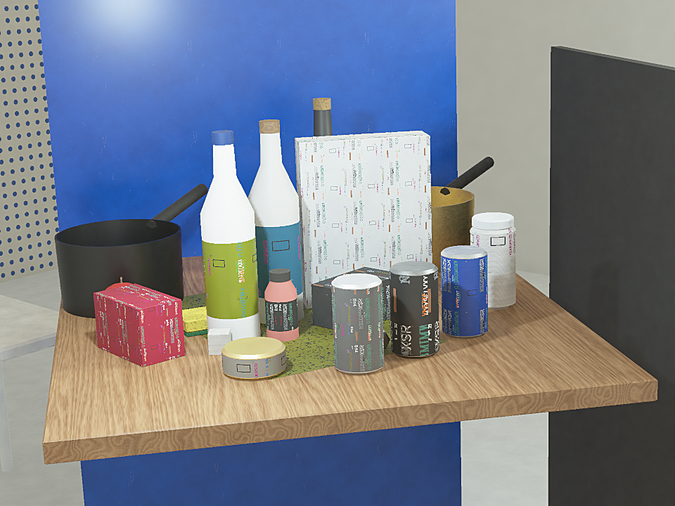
Let me check the distance from the can at (x=464, y=292) to the spot at pixel (x=446, y=18). Report lengths in metres. -> About 0.82 metres.
What distance separates the spot at pixel (x=423, y=218) from the spot at pixel (x=364, y=159), in metres? -> About 0.13 metres.
Say how far the spot at pixel (x=260, y=186) is from the spot at pixel (x=111, y=275). Report lengths in metres. -> About 0.28 metres.
